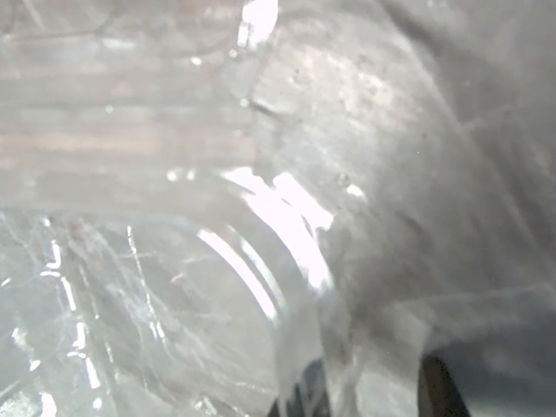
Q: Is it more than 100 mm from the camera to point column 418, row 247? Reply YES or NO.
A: NO
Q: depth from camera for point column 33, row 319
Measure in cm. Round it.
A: approximately 17 cm
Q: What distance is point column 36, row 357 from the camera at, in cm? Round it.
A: approximately 19 cm
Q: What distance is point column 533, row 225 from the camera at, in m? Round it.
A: approximately 0.07 m
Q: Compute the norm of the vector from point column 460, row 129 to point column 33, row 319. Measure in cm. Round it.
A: approximately 15 cm
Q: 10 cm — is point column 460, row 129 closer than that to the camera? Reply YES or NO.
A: YES
